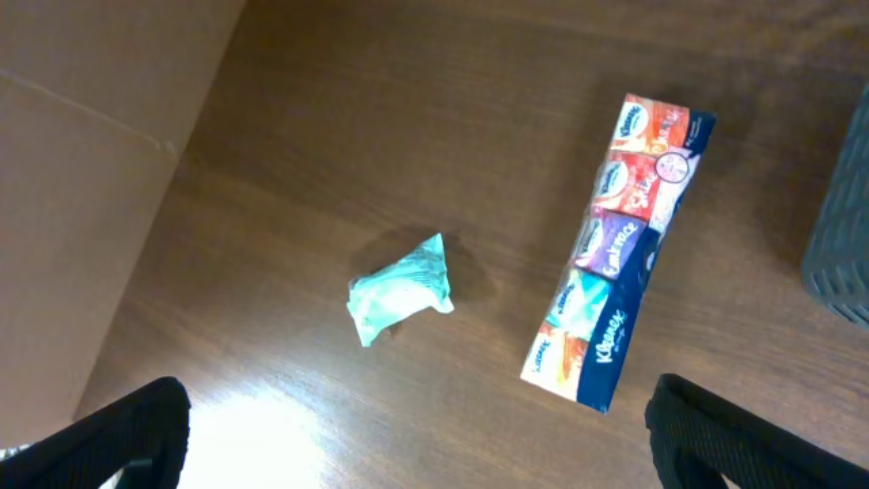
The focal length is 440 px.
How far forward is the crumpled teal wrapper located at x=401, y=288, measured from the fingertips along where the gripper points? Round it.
30 cm.
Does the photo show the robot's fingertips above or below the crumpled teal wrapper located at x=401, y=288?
Below.
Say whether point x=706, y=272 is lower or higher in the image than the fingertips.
Higher.
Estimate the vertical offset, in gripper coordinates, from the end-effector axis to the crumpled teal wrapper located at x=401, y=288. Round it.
Down by 16 cm.
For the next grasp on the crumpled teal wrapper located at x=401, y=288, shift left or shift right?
Left.
